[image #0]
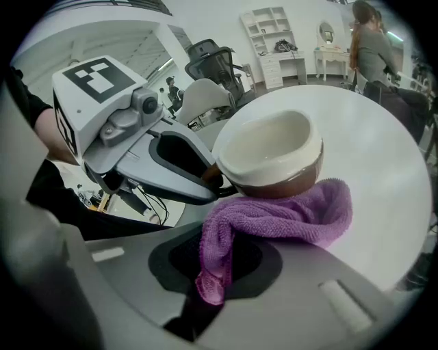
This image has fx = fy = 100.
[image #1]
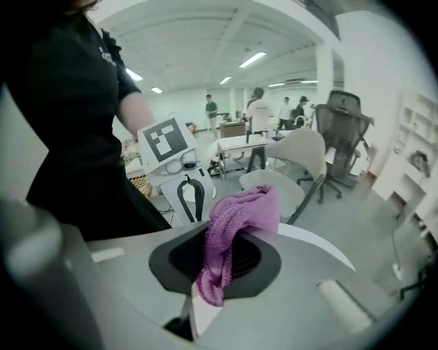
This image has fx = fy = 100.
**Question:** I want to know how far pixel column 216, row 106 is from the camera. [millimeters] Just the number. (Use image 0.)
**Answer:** 754

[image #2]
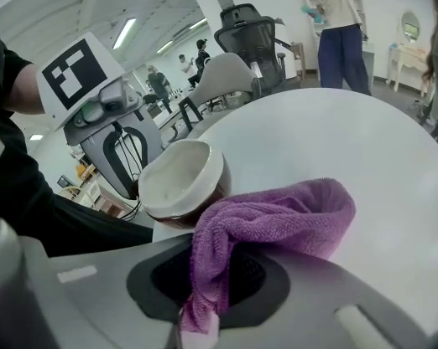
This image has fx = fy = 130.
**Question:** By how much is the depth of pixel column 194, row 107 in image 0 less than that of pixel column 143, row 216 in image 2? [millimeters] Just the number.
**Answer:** 261

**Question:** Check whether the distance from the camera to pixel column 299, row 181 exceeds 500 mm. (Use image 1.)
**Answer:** Yes

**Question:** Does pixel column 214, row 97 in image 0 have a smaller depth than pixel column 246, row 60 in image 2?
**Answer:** Yes

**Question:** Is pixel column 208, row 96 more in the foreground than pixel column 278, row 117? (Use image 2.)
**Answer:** No

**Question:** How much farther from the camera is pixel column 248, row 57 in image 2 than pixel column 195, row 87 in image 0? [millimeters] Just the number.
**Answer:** 196

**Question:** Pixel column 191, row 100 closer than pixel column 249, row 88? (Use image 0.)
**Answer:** Yes

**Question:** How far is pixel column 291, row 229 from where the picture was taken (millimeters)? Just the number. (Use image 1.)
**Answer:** 221

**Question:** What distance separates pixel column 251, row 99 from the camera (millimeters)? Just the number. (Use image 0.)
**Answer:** 1604

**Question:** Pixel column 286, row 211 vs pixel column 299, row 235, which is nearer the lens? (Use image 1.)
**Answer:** pixel column 299, row 235

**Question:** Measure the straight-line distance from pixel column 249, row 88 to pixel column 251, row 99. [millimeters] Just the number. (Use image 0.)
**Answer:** 197

